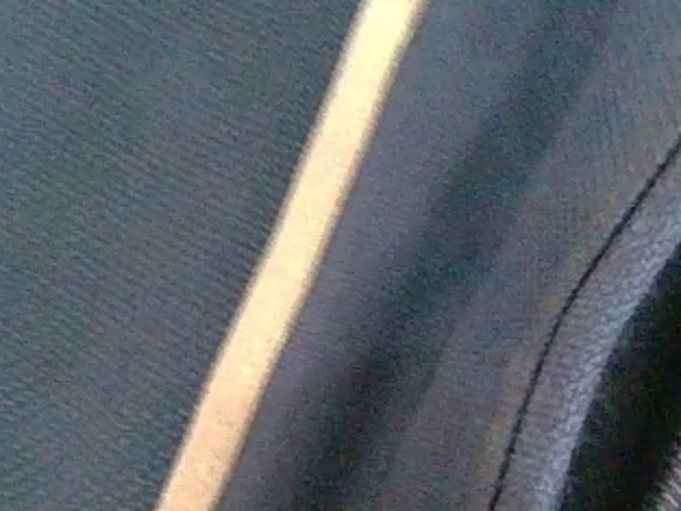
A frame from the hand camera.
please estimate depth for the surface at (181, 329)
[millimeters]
128 mm.

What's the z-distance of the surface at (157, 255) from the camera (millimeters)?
131 mm.

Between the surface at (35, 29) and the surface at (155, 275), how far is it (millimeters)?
45 mm.

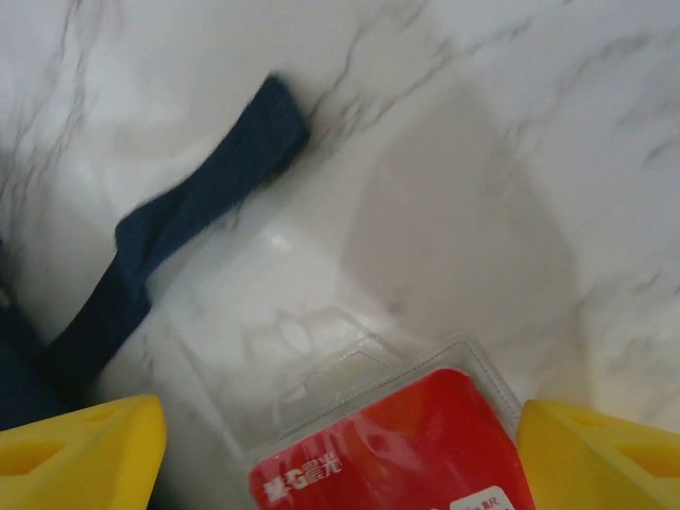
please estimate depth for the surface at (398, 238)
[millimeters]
103 mm.

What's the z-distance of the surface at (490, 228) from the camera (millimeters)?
92 mm.

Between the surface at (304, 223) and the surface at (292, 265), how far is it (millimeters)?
13 mm.

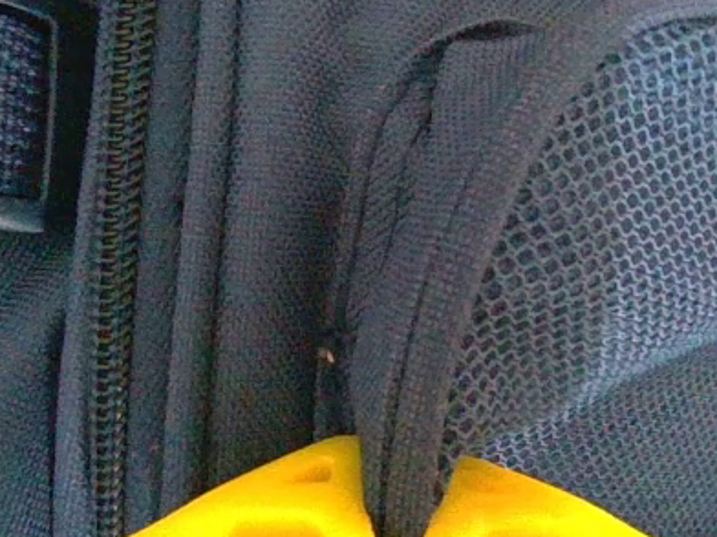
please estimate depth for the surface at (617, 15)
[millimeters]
82 mm.

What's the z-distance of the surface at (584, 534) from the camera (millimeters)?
68 mm.

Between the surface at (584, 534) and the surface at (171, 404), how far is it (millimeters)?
52 mm.

